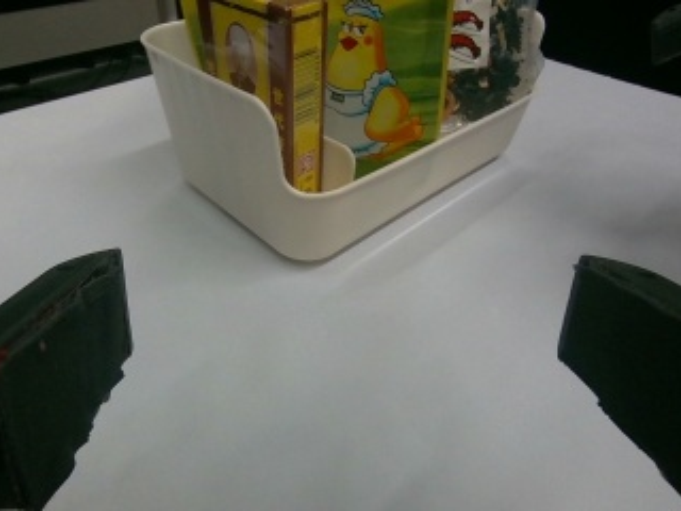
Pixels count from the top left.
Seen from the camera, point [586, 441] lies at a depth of 18.7 centimetres.
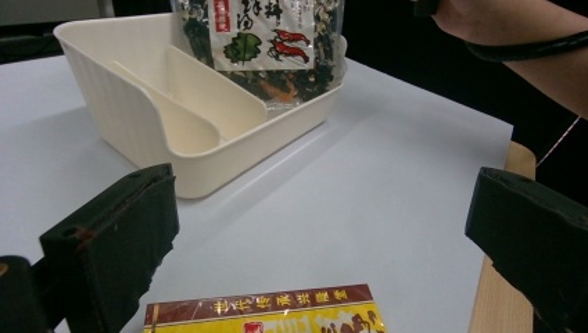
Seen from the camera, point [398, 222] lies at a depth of 25.4 centimetres.
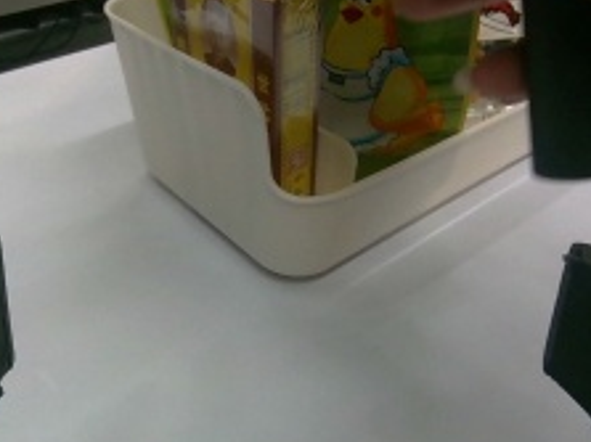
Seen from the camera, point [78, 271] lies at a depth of 24.9 centimetres.
